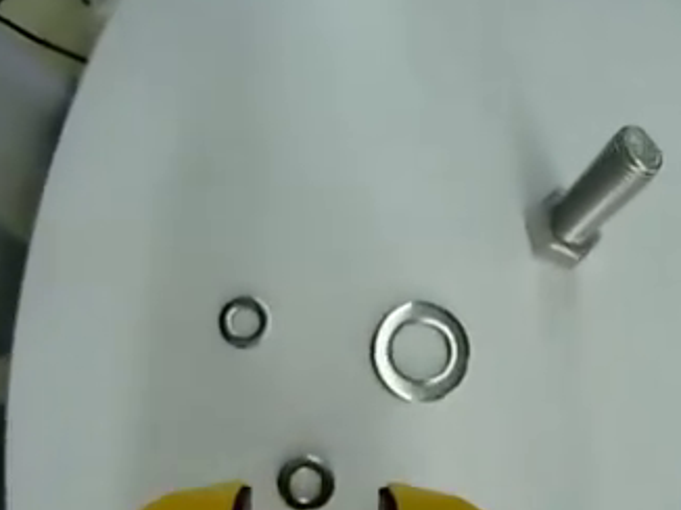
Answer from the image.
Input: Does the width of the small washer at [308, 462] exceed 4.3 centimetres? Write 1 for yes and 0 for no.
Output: 0
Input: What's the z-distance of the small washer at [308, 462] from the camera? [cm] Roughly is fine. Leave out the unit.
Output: 14
